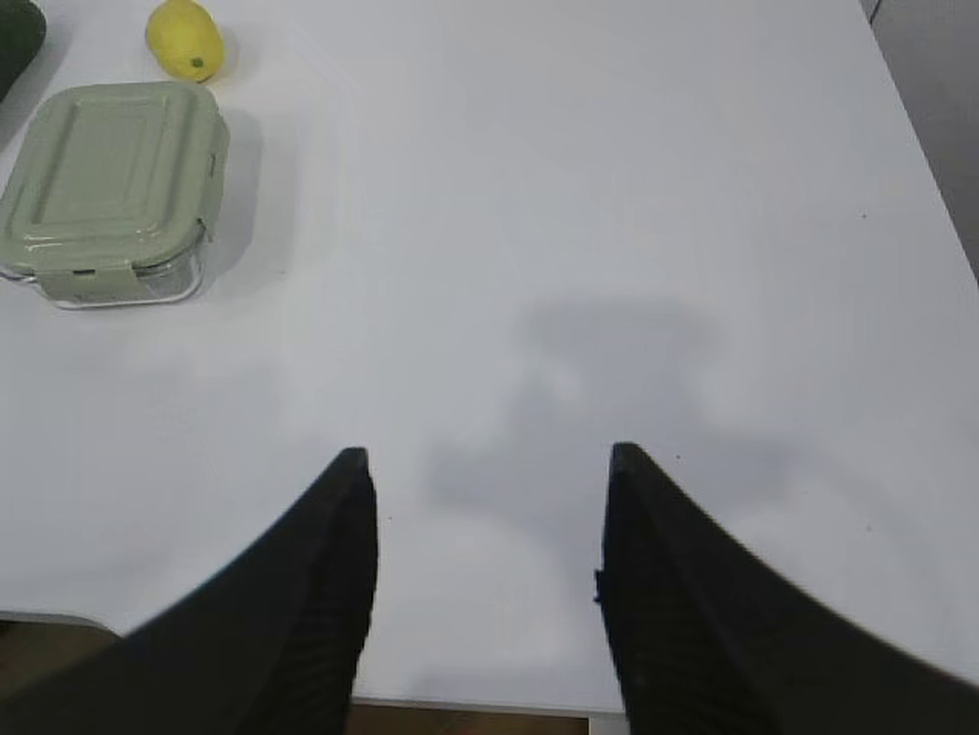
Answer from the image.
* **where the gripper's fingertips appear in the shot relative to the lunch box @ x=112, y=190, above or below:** below
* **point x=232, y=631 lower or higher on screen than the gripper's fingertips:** lower
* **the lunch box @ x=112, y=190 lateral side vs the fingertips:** left
